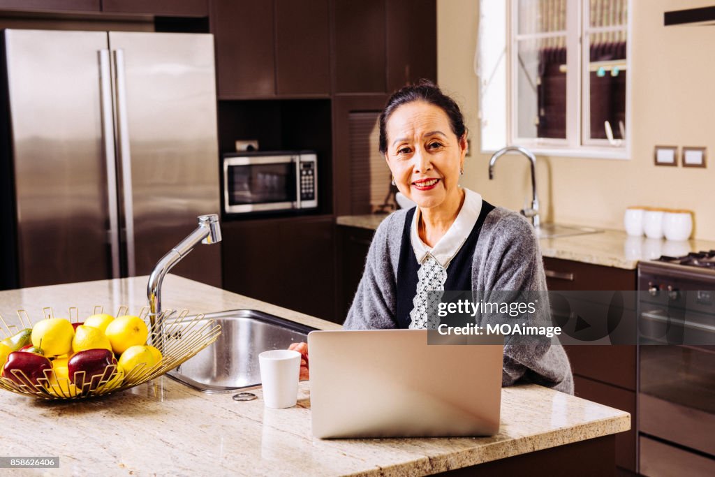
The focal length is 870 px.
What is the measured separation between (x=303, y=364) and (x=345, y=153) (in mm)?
2953

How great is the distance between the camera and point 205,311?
248cm

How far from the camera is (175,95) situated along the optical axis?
4059mm

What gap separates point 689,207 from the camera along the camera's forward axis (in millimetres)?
3717

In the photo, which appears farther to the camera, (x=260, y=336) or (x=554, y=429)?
(x=260, y=336)

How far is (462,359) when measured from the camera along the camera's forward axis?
4.66ft

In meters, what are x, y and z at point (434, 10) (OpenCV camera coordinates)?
(0.45, -1.32, 5.01)

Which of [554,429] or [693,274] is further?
[693,274]

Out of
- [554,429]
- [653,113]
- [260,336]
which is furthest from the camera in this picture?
[653,113]

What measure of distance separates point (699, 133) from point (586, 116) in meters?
0.73

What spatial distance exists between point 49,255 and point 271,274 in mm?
1171

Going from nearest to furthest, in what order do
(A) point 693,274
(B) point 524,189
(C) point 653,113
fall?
(A) point 693,274 → (C) point 653,113 → (B) point 524,189

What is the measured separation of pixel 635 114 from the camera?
154 inches

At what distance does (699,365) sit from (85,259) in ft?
8.53

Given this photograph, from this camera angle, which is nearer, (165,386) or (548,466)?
(548,466)

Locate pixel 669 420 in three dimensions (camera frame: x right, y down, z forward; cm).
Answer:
(114, 66, 317)

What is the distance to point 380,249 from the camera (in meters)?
2.16

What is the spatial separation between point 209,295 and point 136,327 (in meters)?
1.01

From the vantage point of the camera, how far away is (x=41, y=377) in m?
1.64

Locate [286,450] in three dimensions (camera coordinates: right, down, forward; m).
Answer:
(-0.12, 0.35, 1.43)

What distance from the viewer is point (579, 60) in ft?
14.0

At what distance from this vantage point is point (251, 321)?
2.42m

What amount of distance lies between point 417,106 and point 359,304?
20.2 inches
